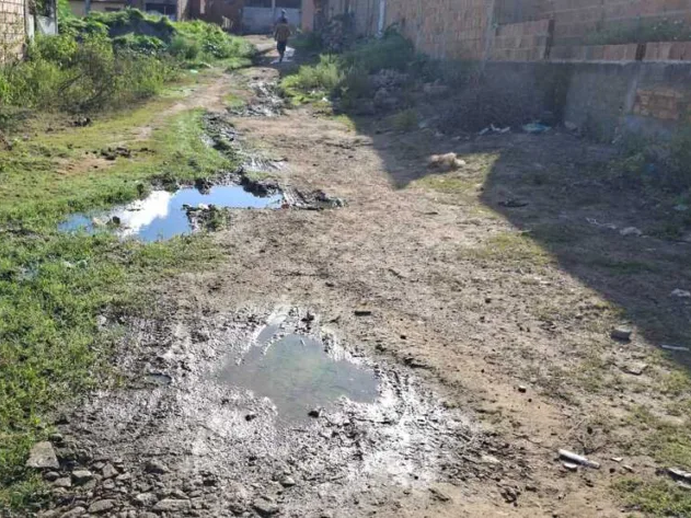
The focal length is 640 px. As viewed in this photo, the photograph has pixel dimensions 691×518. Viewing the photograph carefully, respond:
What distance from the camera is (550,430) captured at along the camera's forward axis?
2.88m

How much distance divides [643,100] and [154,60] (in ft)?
35.8

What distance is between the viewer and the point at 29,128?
841 cm

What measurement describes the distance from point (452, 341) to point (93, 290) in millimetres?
2161

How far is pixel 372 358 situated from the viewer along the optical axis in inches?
134

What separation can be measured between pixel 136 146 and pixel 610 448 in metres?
6.74

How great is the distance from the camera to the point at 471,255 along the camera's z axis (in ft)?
16.2

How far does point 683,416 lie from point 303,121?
29.3 ft

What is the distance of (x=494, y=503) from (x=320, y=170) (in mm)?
5622

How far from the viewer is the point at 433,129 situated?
973cm

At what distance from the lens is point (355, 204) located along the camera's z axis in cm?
631

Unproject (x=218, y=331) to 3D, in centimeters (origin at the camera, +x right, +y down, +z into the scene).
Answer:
(-72, 41, 357)

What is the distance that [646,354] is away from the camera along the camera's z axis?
3535 millimetres

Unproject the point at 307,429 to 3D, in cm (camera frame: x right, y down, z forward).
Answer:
(-17, 75, 280)

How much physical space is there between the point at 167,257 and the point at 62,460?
2.24m

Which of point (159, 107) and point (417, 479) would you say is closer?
point (417, 479)

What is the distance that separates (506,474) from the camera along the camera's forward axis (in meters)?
2.60

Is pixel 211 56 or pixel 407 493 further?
pixel 211 56

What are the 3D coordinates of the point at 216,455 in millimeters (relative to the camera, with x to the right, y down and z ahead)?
(-523, 794, 2549)

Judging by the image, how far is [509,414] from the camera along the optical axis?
2.98 metres

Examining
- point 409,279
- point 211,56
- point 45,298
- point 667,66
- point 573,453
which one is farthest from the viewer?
point 211,56

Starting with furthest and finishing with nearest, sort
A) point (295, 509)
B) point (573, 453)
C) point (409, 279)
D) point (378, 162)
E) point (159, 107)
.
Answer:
1. point (159, 107)
2. point (378, 162)
3. point (409, 279)
4. point (573, 453)
5. point (295, 509)

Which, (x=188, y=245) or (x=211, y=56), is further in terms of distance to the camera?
(x=211, y=56)
